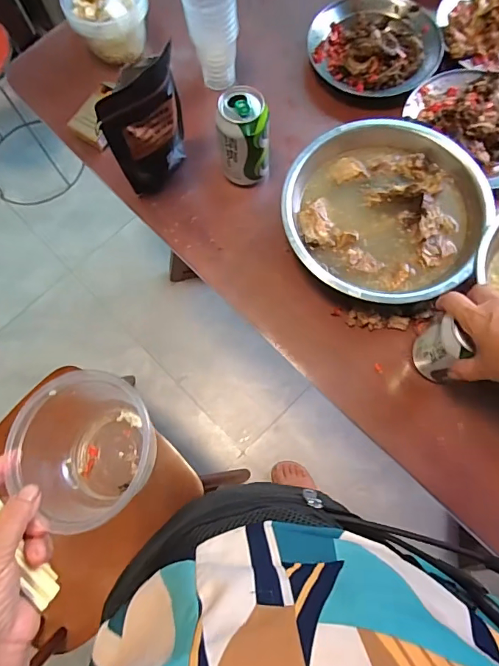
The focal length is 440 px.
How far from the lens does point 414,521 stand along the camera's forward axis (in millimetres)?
1132

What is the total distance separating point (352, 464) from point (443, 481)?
0.753 meters

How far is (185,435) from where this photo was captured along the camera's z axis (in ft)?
4.177

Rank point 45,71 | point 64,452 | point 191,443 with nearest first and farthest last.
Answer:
point 64,452 < point 45,71 < point 191,443

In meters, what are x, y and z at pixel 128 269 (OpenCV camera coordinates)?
(-0.382, -0.201, 1.375)

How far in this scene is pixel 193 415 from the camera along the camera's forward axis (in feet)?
4.166

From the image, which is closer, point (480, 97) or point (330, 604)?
point (330, 604)

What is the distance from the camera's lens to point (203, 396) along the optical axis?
129.4 cm

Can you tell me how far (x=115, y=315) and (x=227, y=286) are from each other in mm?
897

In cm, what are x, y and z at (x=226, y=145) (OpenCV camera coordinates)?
(-2.9, -23.1, 53.7)

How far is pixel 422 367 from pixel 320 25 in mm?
529

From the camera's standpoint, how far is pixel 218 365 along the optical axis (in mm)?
1325

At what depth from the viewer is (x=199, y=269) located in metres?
0.574

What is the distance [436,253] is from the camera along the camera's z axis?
52.9 centimetres

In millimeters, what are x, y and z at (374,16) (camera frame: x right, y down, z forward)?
(194, -489, 674)

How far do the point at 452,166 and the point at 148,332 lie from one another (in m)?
1.020

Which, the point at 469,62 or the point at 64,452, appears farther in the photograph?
the point at 469,62

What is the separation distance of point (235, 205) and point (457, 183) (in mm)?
291

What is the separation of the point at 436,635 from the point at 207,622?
0.111m

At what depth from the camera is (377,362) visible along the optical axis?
0.529m

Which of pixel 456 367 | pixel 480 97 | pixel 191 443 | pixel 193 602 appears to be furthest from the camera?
pixel 191 443

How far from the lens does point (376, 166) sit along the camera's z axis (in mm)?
569
